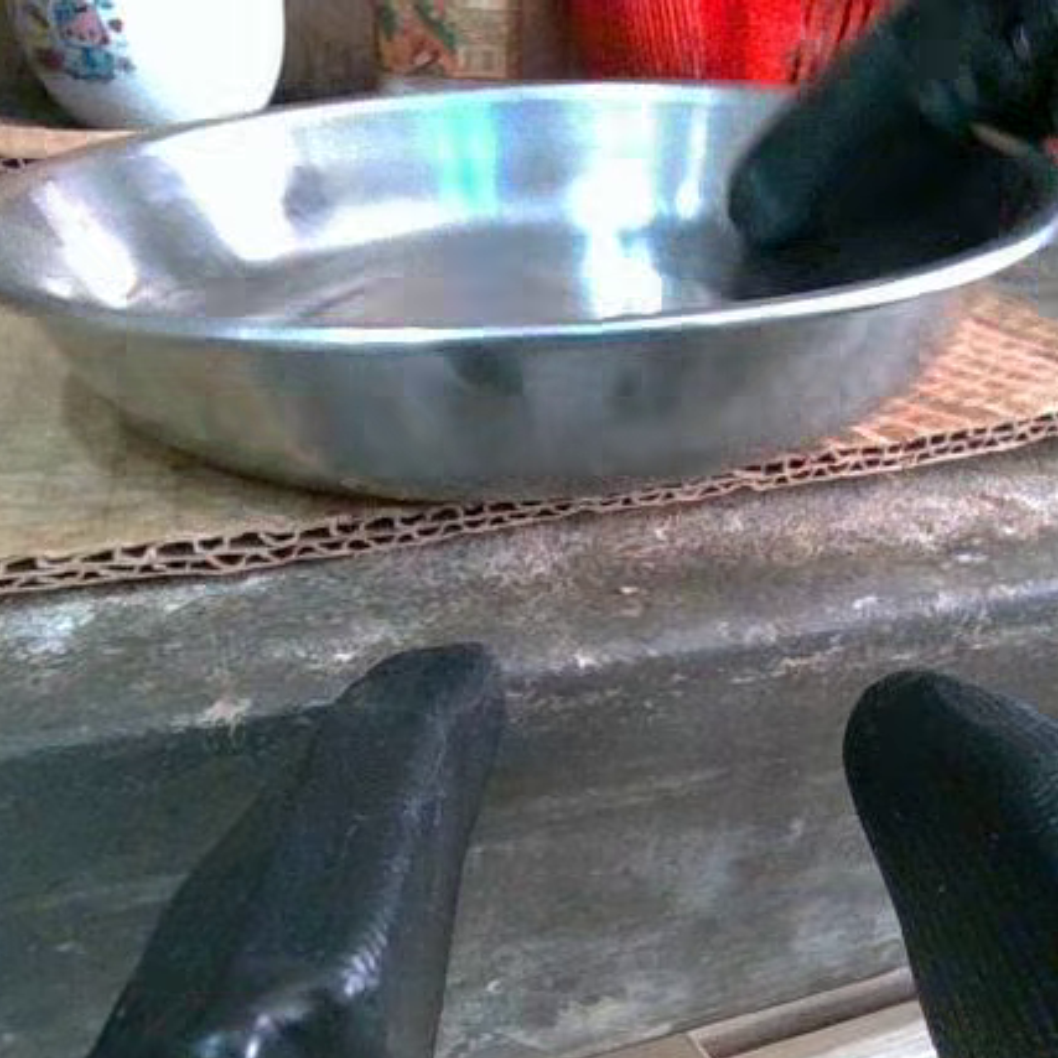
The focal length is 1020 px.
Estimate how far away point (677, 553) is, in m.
0.141
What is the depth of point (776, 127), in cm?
20.1
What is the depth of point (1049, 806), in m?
0.067
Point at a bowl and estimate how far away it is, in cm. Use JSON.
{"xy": [449, 296], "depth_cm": 21.8}
